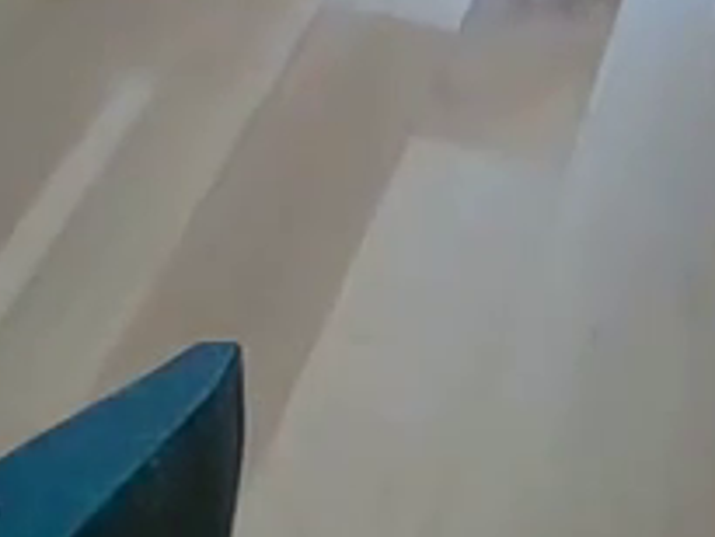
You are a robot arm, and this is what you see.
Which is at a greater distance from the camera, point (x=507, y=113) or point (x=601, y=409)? point (x=507, y=113)
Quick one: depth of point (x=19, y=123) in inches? 13.6 inches
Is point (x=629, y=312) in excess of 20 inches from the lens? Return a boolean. false
